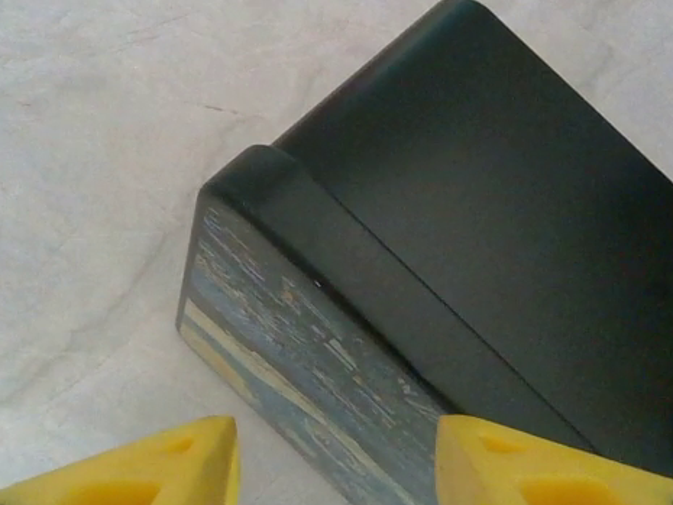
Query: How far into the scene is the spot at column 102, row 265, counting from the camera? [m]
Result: approx. 0.265 m
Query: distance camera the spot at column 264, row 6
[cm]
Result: approx. 32.7 cm
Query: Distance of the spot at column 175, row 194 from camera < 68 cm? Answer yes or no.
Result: yes
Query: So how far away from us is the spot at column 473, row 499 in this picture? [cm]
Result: approx. 7.3 cm
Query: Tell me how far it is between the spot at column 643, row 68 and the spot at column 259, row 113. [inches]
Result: approx. 11.0 in
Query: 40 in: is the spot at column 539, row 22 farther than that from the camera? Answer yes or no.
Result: no
